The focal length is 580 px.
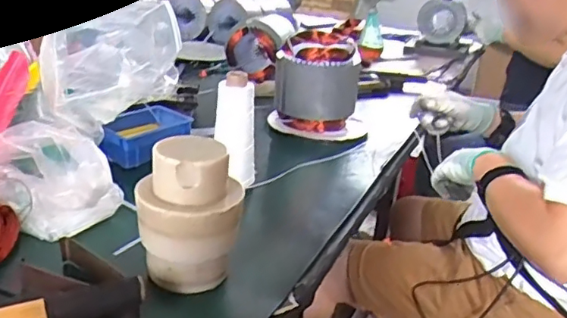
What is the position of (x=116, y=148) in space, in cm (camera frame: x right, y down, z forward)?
(-26.4, -1.7, 90.9)

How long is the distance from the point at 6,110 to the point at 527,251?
0.72 m

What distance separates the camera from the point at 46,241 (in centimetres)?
69.7

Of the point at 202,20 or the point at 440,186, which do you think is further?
the point at 202,20

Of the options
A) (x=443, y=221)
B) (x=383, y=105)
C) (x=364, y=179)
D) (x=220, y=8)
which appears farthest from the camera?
(x=220, y=8)

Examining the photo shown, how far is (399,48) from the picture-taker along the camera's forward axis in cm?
240.5

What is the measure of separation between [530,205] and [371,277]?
0.47 metres

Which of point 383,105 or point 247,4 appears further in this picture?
point 247,4

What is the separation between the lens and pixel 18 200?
2.368ft

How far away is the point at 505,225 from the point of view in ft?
2.63

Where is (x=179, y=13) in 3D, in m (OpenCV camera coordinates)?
(-0.354, -0.495, 1.953)

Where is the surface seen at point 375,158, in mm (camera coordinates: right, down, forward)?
(173, -1, 1081)

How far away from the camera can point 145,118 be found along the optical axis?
103.3 centimetres

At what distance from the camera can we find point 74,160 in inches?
29.74

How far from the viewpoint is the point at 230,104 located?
844 millimetres

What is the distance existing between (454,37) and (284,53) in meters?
1.27

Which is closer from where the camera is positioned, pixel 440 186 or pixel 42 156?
pixel 42 156

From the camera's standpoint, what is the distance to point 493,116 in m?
1.17

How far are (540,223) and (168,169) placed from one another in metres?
0.47

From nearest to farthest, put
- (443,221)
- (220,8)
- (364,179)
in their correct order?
(364,179), (443,221), (220,8)

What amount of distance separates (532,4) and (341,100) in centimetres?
36.5

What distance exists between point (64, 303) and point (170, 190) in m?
0.14

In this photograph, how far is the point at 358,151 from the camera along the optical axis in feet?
3.49
